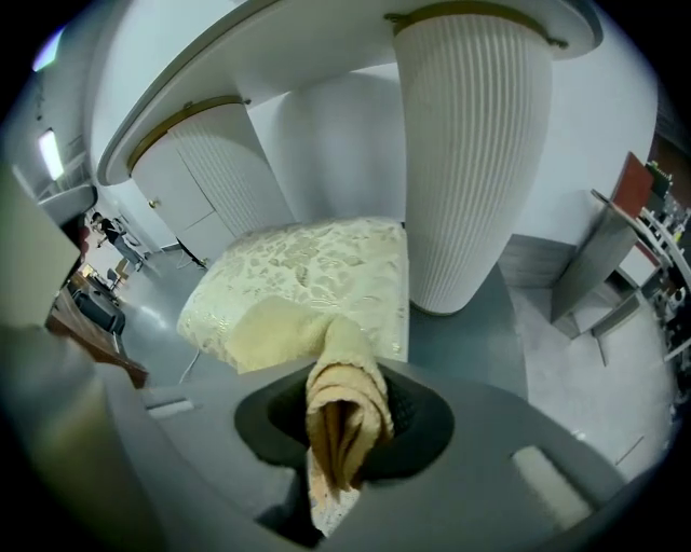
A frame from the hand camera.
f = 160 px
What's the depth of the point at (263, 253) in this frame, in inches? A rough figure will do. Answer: Approximately 9in.
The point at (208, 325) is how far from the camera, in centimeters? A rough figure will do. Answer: Roughly 16cm from the viewpoint.
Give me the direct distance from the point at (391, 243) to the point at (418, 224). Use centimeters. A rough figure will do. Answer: I get 21cm.
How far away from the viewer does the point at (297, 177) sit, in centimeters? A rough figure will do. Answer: Roughly 69cm from the viewpoint.
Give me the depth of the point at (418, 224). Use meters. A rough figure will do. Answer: 0.35m, roughly.
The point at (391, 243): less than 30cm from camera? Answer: yes
